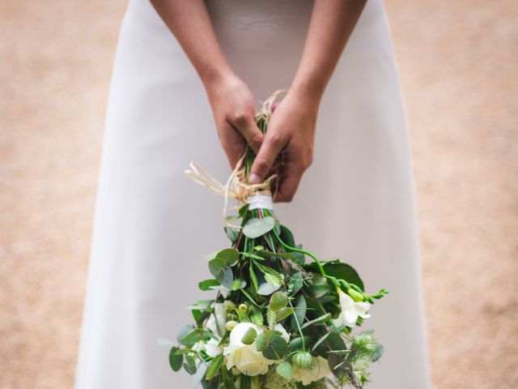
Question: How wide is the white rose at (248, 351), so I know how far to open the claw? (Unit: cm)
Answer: Close to 7.5 cm.

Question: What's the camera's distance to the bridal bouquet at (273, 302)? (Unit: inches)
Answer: Roughly 38.2 in.

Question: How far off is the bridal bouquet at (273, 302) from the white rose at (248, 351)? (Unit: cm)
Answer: ~6.2 cm

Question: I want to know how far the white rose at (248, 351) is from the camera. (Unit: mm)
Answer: It's about 946 mm away.

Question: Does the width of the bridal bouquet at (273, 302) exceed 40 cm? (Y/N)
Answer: N

